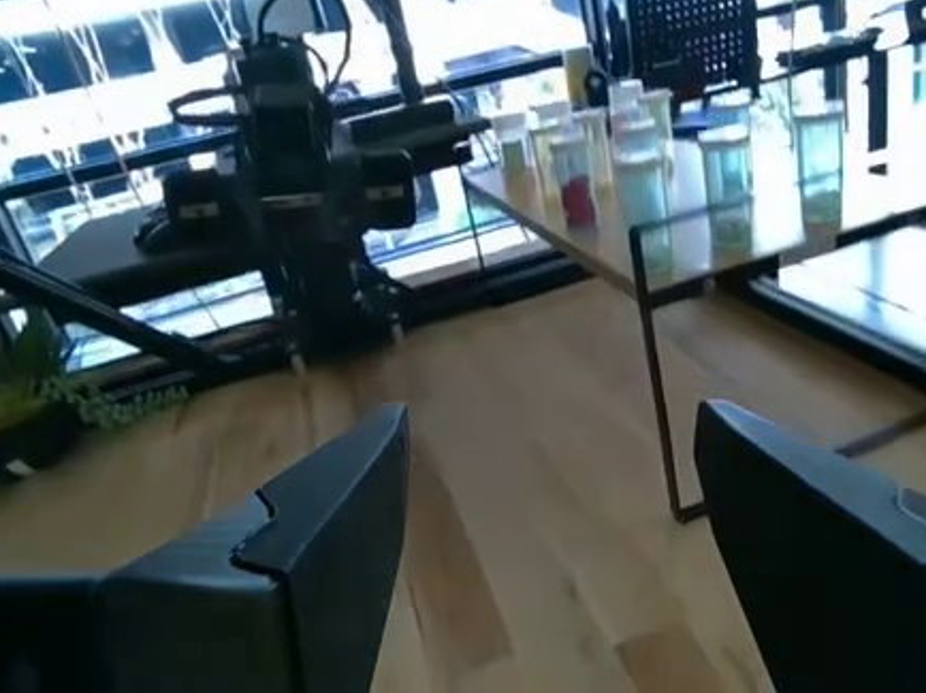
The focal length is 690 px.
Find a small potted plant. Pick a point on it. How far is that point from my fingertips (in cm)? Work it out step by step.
Where the fingertips would meet: pixel (564, 426), depth ≈ 10.9 cm
Small potted plant: pixel (7, 416), depth ≈ 57.8 cm
Forward = object depth - fingertip depth = 57.8 - 10.9 = 46.9 cm
Right of the fingertips ≈ -42.5 cm
Down from the fingertips ≈ 7.3 cm
Distance = √(forward² + right² + down²) = √(46.9² + (-42.5)² + 7.3²) = 63.7 cm
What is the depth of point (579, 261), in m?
0.436
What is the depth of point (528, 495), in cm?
45.1
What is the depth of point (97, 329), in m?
0.661
